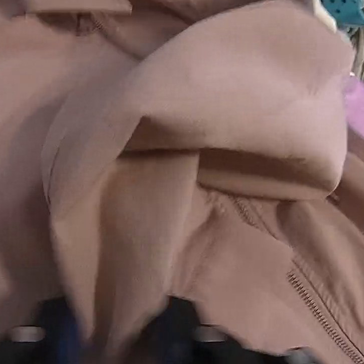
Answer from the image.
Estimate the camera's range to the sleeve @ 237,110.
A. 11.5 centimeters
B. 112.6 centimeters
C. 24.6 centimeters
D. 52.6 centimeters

A. 11.5 centimeters

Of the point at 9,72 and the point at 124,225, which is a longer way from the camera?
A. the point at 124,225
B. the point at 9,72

B. the point at 9,72

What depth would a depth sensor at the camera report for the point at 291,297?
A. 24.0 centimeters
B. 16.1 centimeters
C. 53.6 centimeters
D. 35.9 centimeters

B. 16.1 centimeters

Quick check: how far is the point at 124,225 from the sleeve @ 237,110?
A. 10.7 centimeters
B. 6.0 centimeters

B. 6.0 centimeters

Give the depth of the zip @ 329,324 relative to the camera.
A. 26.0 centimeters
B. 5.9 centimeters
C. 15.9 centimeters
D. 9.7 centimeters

C. 15.9 centimeters

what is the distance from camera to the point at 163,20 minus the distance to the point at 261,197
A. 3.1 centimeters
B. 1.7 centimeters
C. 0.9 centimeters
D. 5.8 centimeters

A. 3.1 centimeters

